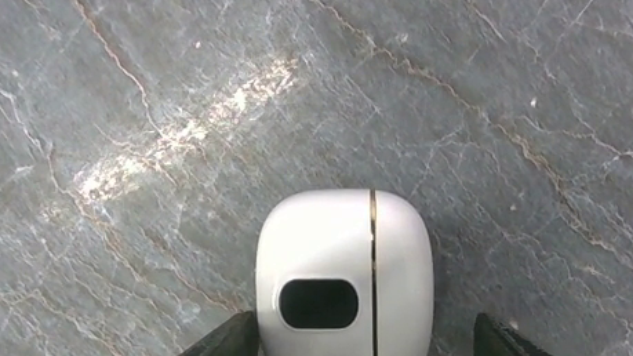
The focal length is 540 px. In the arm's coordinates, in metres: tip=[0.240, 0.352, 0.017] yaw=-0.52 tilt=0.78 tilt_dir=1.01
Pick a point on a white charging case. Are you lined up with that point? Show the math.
White charging case: at (342, 258)
Spot straight below the gripper: (365, 327)
Gap right in the image ≈ -0.005 m
Gap up in the image ≈ 0.021 m
Image right, in the arm's axes = (cos(yaw), sin(yaw)) = (cos(-0.52), sin(-0.52)) = (0.868, -0.497)
Image up, in the arm's axes = (-sin(yaw), cos(yaw)) = (0.497, 0.868)
Move = gap right × image right + gap up × image up = -0.005 × (0.868, -0.497) + 0.021 × (0.497, 0.868) = (0.006, 0.021) m
Goal = tip + move = (0.240, 0.352) + (0.006, 0.021) = (0.246, 0.373) m
Distance to move = √(0.006² + 0.021²) = 0.022 m
Lined up (within 0.02 m)? 0.022 ≥ 0.02, so no
